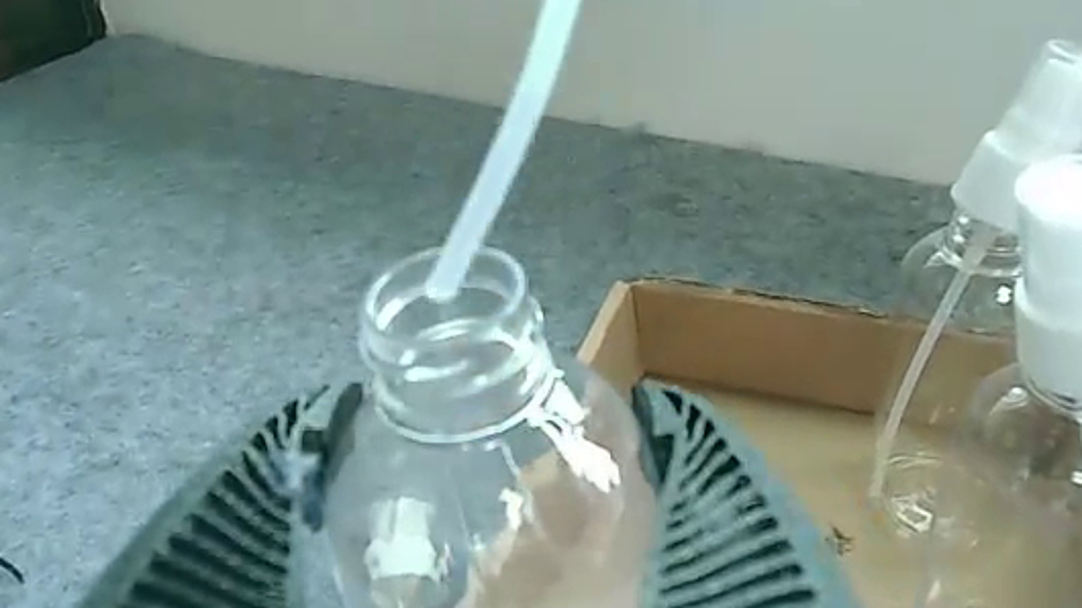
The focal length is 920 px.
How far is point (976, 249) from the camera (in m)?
0.223
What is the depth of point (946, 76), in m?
0.416
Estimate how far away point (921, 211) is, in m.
0.415
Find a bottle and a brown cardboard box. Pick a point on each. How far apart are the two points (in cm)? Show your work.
Bottle: pixel (490, 507), depth ≈ 10.8 cm
Brown cardboard box: pixel (795, 370), depth ≈ 31.2 cm
Offset across the image ≈ 9.7 cm
Depth offset = 31.2 − 10.8 = 20.4 cm
Straight-line distance = √(offset across the image² + depth offset²) = √(9.7² + 20.4²) = 22.6 cm
